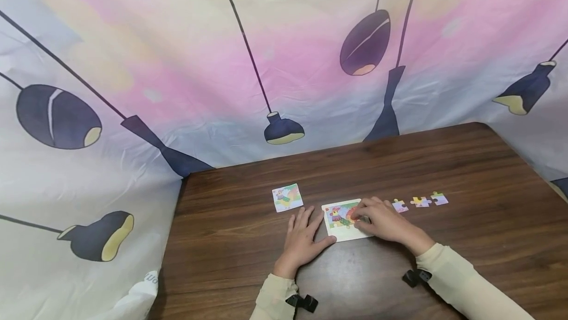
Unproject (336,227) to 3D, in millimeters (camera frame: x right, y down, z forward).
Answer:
(134, 191, 549)

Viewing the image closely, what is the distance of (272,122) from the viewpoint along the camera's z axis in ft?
1.83

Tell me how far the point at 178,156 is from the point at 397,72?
0.62 metres

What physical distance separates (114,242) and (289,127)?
0.48 m

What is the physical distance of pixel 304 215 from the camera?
0.58 m

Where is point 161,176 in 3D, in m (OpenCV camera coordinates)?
(-0.349, 0.054, 0.644)

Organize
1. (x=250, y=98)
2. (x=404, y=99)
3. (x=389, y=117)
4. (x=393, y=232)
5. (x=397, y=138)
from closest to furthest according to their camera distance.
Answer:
(x=393, y=232), (x=250, y=98), (x=404, y=99), (x=389, y=117), (x=397, y=138)

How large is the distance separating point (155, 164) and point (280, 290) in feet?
1.55

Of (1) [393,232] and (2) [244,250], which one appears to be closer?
(1) [393,232]

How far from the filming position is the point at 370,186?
0.60m

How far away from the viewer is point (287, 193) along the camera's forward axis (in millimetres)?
642

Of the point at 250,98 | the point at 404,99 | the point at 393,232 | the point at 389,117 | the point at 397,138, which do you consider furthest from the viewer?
the point at 397,138

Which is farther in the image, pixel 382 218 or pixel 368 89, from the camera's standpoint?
pixel 368 89

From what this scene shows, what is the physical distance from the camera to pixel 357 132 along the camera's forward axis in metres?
0.64

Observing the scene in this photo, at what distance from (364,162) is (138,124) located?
59.8 centimetres

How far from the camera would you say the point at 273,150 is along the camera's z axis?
700 millimetres

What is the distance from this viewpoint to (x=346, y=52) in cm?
40.5

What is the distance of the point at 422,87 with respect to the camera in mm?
518

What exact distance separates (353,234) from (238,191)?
0.37 m

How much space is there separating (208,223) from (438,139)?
747mm

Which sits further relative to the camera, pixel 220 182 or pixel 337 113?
pixel 220 182

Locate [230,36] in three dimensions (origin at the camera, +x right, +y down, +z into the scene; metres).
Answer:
(-0.090, -0.232, 0.376)

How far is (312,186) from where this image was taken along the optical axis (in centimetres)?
63.5
